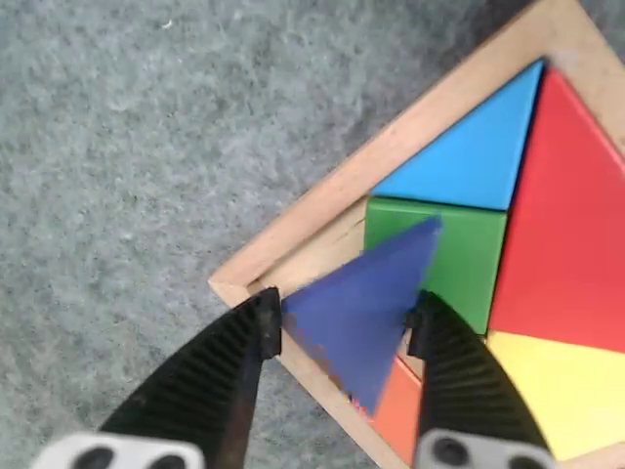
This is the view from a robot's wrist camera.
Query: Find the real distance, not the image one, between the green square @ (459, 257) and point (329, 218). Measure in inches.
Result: ~1.6 in
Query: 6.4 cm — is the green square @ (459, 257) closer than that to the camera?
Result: no
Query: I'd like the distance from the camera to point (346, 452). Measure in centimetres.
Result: ~19.0 cm
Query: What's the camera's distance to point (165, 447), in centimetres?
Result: ~7.5 cm
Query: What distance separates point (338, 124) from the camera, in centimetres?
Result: ~12.8 cm
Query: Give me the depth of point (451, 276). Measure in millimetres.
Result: ~132 mm
